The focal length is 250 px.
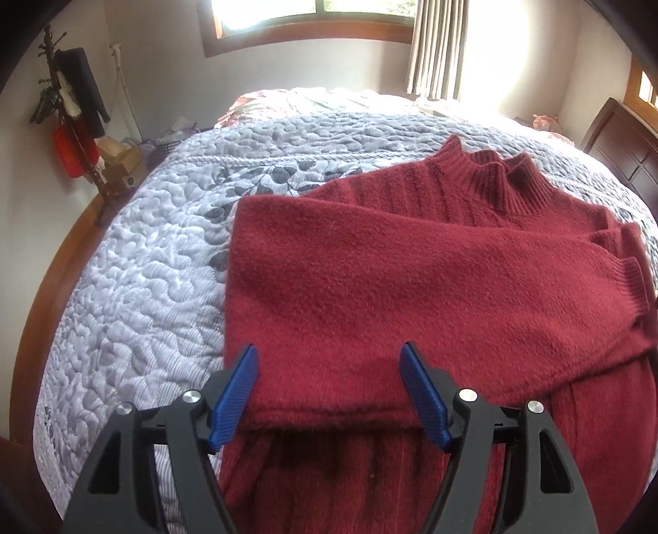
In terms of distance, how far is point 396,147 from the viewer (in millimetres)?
261

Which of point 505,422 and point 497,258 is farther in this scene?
point 497,258

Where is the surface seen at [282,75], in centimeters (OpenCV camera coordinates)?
(-31.8, -139.2, 128.8)

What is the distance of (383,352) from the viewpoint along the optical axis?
0.129m

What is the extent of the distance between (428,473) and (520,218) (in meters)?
0.236

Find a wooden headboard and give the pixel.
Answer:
[620, 143]

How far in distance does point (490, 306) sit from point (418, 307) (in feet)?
0.170

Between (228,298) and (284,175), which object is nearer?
(228,298)

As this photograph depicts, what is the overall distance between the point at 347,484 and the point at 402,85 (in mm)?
1867

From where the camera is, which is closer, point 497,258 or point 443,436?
point 443,436

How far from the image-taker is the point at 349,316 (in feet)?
0.470

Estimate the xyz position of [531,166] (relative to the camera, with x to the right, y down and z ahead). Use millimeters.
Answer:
(226, -127, 192)

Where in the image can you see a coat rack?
(52, 67)

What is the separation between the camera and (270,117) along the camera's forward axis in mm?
833

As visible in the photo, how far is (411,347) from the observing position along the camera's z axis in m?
0.105

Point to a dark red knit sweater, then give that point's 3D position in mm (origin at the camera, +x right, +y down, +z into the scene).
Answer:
(370, 263), at (27, -11, 162)

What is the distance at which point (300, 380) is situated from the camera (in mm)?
116

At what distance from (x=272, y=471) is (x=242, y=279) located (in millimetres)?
117

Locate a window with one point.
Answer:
[309,16]

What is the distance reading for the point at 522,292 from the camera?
140mm

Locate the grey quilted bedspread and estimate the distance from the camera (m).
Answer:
(136,279), 0.175 m

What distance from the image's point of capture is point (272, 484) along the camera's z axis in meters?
0.090
